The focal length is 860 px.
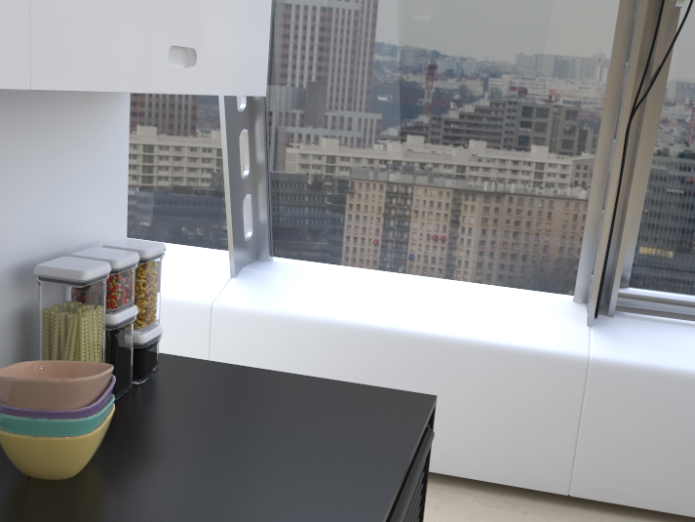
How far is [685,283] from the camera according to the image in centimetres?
359

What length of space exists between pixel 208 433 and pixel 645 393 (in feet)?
6.77

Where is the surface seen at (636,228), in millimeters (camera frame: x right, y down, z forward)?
(1186, -132, 3518)

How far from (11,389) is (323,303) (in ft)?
7.29

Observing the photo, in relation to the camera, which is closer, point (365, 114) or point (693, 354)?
point (693, 354)

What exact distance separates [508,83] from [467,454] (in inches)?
58.6

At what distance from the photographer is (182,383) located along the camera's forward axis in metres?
2.01

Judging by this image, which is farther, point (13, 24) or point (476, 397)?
point (476, 397)

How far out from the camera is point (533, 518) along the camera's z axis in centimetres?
329

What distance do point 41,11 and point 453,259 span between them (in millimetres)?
2824

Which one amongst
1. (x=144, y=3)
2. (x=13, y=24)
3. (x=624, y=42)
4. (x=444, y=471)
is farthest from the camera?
(x=444, y=471)

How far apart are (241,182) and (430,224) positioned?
836mm

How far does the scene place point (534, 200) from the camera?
3.60 m

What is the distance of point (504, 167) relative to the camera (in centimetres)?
357

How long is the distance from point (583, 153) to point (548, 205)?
0.87 feet

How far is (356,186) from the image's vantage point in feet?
12.4

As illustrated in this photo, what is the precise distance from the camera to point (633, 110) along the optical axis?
3.10 m

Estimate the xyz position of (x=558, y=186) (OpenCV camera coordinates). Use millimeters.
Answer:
(870, -306, 3552)

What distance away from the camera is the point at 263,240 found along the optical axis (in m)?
4.00

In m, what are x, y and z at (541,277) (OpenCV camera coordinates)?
(0.85, 0.07, 3.75)

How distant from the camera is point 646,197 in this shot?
347 cm

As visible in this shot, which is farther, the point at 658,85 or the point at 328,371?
the point at 328,371

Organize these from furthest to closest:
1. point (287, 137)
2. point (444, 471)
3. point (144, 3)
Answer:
point (287, 137)
point (444, 471)
point (144, 3)
